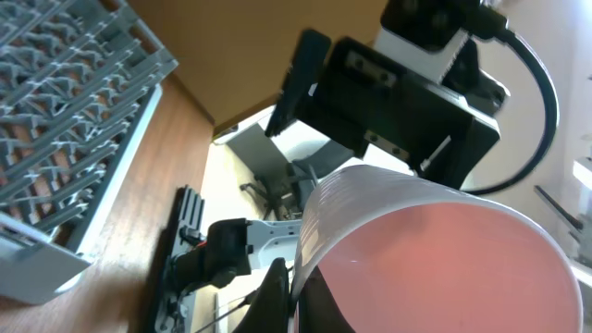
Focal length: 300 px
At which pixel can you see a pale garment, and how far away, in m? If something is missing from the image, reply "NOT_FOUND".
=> NOT_FOUND
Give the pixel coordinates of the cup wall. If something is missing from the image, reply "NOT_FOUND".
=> (435,269)
